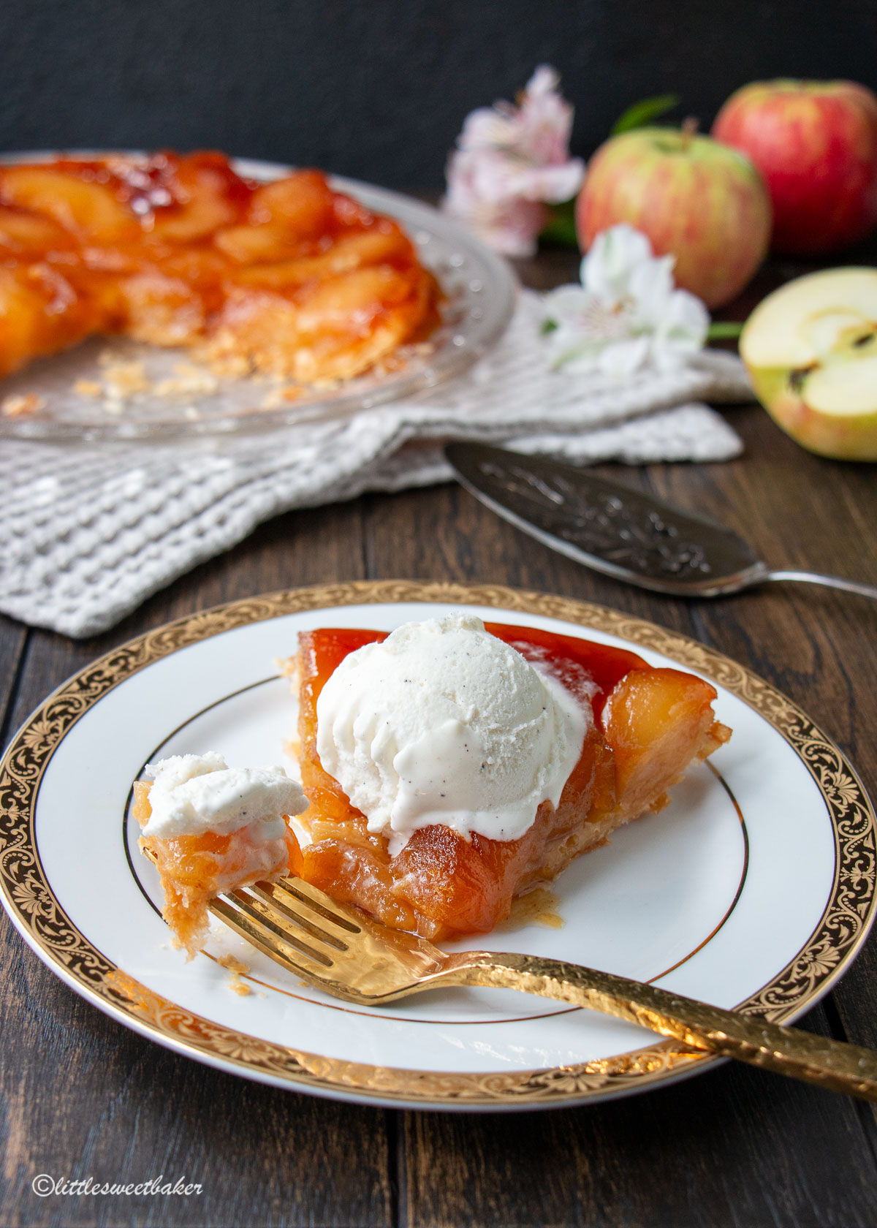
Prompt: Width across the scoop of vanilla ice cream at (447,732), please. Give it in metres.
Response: 0.058 m

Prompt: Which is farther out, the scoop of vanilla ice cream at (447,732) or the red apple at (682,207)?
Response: The red apple

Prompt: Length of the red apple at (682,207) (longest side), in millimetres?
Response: 77 mm

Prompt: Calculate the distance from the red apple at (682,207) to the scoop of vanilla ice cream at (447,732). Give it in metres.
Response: 0.364 m

